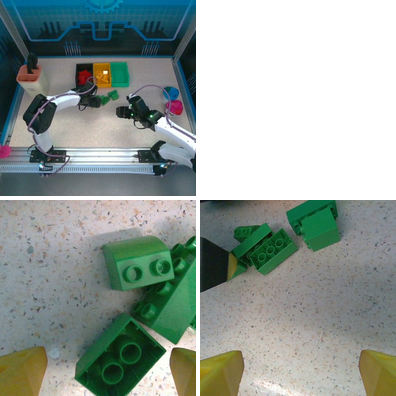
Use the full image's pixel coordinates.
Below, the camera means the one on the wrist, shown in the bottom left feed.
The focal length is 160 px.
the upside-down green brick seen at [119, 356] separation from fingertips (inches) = 0.3
